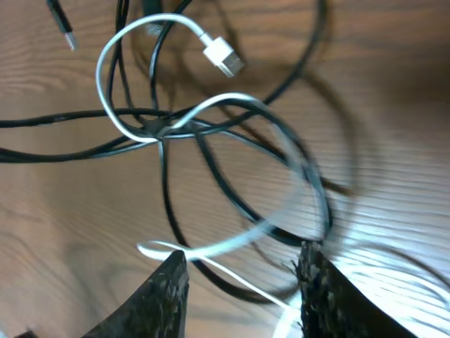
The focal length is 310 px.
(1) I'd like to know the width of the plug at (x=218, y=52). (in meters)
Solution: around 0.016 metres
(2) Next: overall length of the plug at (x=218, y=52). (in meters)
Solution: around 0.029 metres
